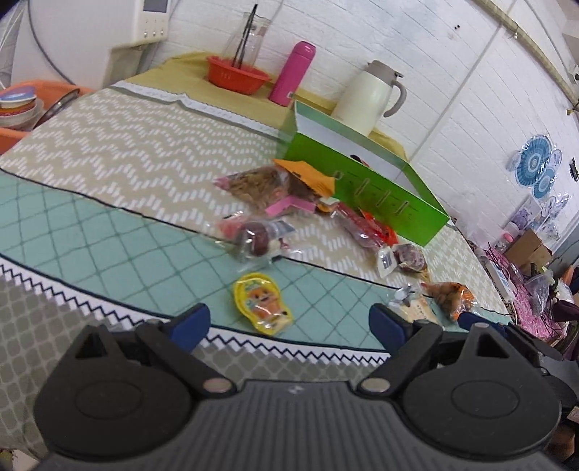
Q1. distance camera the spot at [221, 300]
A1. 177 mm

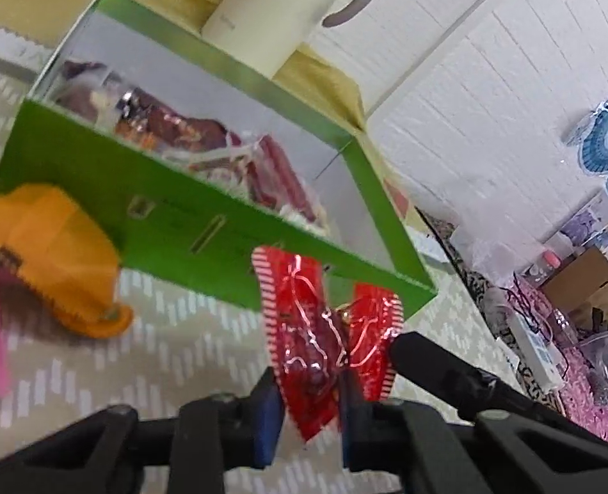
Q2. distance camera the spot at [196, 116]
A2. 404 mm

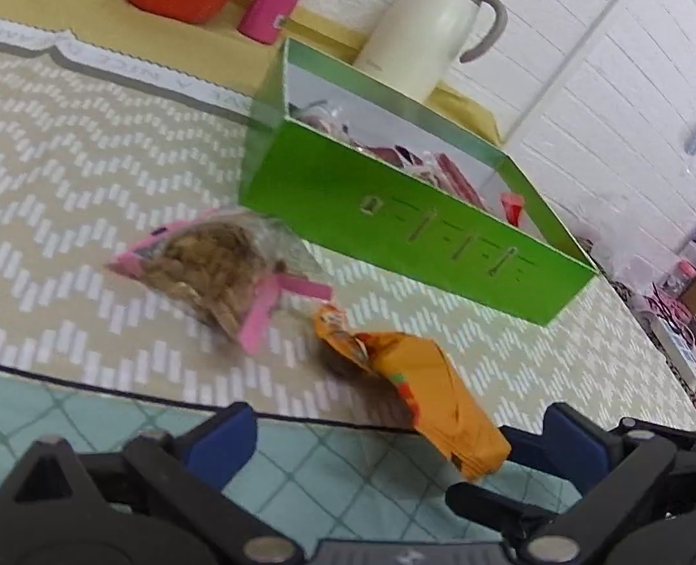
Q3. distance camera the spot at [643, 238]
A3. 1209 mm

